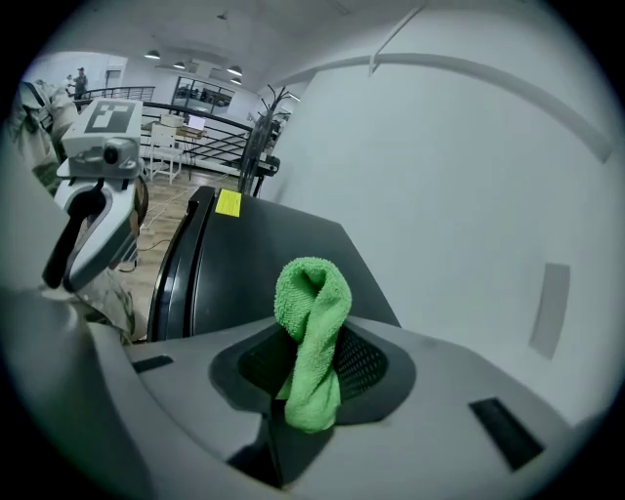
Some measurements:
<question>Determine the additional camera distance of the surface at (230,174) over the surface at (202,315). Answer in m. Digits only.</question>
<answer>2.499</answer>
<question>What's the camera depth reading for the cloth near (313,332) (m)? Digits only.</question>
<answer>0.076</answer>
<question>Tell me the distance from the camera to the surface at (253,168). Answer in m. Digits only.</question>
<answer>1.030</answer>
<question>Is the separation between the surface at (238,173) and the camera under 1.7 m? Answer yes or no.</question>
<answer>No.</answer>
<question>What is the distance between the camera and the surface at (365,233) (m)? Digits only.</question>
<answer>0.676</answer>
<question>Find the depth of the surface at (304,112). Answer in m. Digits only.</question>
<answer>1.149</answer>
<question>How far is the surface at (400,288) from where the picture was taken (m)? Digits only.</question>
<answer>0.527</answer>
